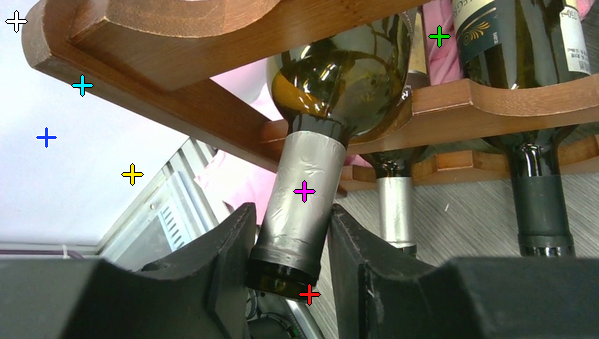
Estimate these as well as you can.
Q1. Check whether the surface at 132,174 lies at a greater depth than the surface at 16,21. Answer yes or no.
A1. yes

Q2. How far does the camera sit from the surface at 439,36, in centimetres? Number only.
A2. 27.2

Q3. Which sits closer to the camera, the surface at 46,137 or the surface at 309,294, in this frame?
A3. surface at 309,294

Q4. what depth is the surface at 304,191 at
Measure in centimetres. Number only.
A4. 12.4

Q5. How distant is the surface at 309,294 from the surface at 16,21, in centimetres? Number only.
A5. 34.6

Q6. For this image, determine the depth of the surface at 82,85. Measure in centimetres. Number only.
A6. 11.3

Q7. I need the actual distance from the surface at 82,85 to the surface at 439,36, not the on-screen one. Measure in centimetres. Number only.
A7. 27.7

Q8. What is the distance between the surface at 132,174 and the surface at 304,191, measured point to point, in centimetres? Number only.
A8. 42.4

